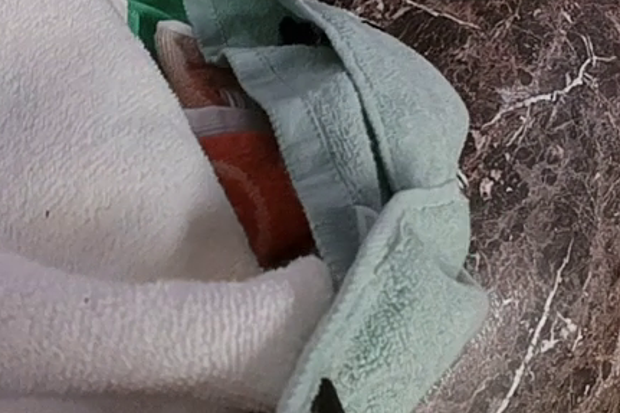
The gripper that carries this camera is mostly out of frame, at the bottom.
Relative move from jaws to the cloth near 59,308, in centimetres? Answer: left: 4.7 / up: 2.1 / forward: 0.3
